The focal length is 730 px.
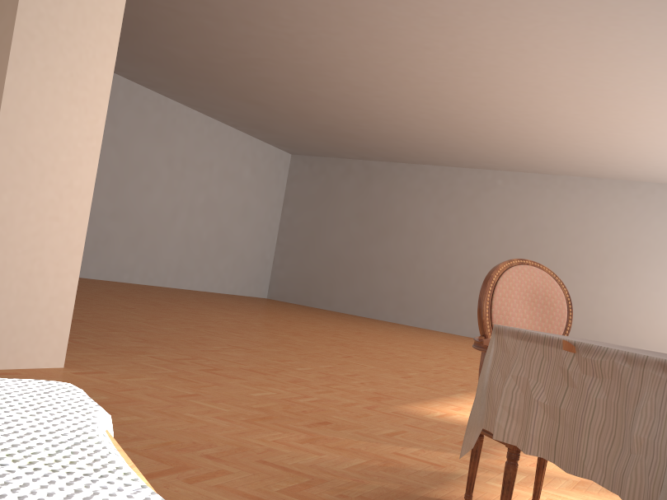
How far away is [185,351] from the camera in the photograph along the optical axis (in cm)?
564

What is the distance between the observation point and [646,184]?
52.1ft

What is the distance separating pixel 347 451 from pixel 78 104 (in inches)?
90.7

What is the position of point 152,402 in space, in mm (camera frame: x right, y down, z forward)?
(-878, 738, 3495)

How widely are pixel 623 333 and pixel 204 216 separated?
9715 millimetres

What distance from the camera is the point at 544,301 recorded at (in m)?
2.74

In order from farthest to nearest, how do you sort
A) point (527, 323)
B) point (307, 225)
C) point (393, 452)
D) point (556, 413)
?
point (307, 225) → point (393, 452) → point (527, 323) → point (556, 413)

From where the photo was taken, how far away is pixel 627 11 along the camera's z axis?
7.74 metres

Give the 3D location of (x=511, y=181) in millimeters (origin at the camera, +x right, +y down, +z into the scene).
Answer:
(4159, -1592, 17246)

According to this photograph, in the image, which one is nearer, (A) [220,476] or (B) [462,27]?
(A) [220,476]

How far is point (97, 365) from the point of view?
14.1 feet

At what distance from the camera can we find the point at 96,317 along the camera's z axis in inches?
278

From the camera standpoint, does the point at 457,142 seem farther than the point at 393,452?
Yes

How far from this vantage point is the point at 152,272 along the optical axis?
15.8 meters

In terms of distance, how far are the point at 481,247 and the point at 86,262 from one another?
29.3 ft

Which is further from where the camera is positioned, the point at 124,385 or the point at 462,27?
the point at 462,27

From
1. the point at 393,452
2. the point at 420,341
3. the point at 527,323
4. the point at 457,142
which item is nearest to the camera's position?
the point at 527,323

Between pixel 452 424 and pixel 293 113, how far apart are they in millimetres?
11466

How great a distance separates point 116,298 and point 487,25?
236 inches

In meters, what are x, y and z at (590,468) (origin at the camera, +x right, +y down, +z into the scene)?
(0.58, 0.49, 1.62)

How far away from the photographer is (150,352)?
522cm

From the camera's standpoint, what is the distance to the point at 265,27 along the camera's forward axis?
1012 cm

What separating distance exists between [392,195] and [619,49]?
10.0 metres
